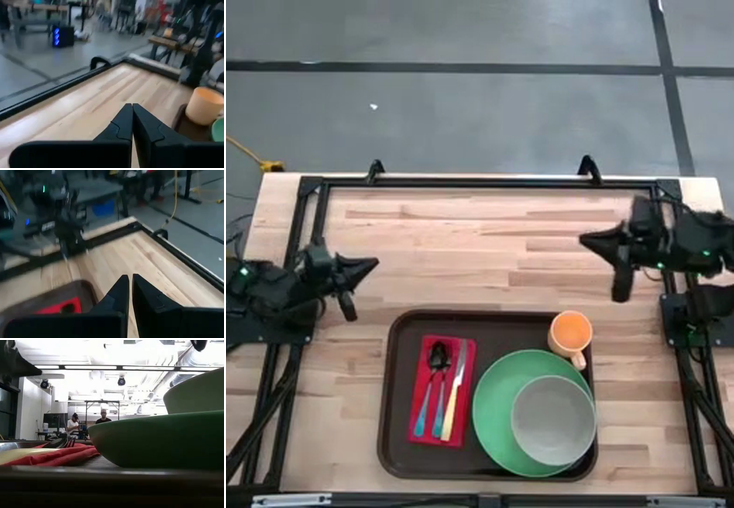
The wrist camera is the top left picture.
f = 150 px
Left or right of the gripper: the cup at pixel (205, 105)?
My answer: right.
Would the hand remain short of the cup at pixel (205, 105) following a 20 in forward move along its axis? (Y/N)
N
